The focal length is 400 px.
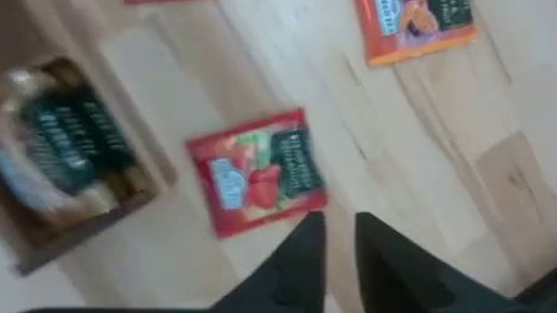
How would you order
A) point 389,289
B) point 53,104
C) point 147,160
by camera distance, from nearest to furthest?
point 389,289, point 53,104, point 147,160

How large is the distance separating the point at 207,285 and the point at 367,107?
155 millimetres

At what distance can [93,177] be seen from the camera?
0.174 meters

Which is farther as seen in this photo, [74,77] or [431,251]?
[431,251]

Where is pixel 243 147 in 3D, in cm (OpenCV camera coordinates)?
(-2.1, -0.5, 25.0)

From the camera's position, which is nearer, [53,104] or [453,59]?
[53,104]

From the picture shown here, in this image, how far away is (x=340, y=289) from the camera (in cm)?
26.9

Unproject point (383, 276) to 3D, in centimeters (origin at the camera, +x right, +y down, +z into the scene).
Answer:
(2.1, 2.4, 7.8)

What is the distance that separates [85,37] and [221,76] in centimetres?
8.0

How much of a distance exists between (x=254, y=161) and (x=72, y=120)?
10.7cm

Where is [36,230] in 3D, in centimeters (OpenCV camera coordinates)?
(-11.0, 3.4, 18.9)

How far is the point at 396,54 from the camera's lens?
0.836 ft

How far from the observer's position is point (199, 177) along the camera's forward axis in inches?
9.84

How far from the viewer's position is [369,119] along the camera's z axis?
26.0 cm

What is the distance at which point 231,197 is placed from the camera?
9.88 inches

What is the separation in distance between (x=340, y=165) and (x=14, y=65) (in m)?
0.198

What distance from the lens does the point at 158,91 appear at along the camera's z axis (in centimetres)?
24.5

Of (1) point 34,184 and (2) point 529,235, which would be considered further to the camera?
(2) point 529,235

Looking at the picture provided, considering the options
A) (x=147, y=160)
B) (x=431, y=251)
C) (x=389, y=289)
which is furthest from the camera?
(x=431, y=251)

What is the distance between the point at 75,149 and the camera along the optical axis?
172mm

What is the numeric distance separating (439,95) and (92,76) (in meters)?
0.218

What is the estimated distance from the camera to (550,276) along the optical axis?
0.284 meters

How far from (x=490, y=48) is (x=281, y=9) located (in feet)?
0.474
